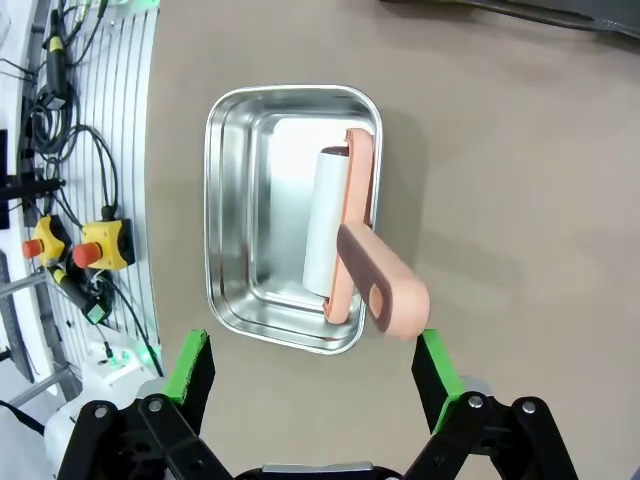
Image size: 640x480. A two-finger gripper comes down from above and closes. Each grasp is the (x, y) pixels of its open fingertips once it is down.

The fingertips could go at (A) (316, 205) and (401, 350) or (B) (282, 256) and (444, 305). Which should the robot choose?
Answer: B

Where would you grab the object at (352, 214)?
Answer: [[281, 265], [436, 322]]

